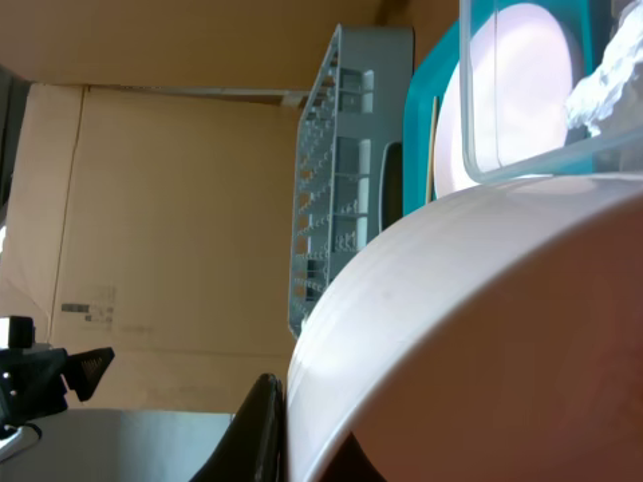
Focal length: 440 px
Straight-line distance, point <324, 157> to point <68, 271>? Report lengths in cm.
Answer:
68.4
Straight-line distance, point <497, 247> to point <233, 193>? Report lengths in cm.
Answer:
109.2
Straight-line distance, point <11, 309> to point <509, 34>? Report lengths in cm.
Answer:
116.8
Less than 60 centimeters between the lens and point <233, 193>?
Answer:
no
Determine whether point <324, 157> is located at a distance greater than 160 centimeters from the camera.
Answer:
no
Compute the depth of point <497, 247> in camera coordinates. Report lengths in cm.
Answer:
6.2
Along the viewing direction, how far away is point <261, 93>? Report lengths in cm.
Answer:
102.2
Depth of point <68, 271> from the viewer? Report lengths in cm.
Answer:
102.4
